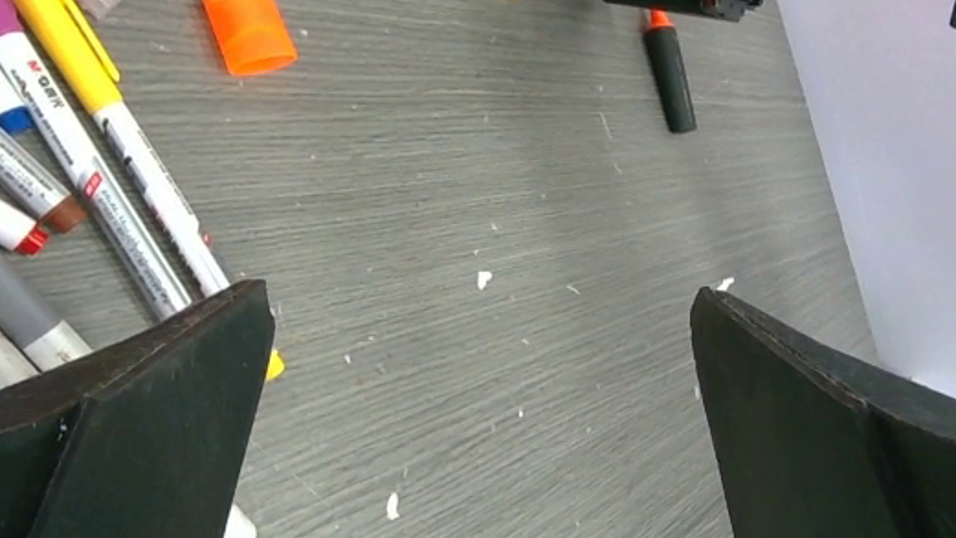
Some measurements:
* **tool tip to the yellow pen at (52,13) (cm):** 16
